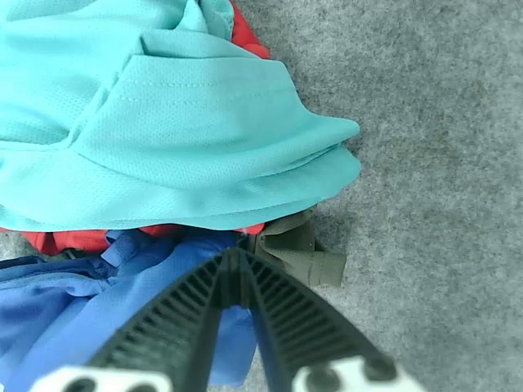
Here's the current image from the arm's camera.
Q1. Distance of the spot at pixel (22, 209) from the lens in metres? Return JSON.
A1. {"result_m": 0.151}

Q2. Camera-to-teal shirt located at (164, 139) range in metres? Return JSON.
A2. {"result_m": 0.145}

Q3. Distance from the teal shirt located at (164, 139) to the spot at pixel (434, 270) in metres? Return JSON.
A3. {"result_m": 0.199}

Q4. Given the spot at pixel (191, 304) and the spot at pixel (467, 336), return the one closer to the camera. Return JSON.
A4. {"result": "spot at pixel (191, 304)"}

